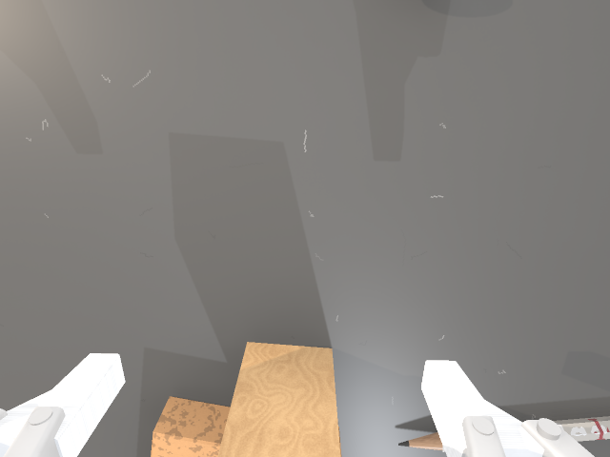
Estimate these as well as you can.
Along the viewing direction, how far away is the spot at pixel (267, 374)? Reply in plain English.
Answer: 5.4 inches from the camera.
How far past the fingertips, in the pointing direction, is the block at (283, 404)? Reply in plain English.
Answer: Approx. 0.4 inches.
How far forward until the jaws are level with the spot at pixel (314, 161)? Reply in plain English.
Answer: Roughly 1.6 inches.
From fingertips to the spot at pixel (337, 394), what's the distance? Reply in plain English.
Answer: 2.8 inches away.
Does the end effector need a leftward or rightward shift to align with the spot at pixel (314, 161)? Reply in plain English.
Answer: Pretty sure it's right.
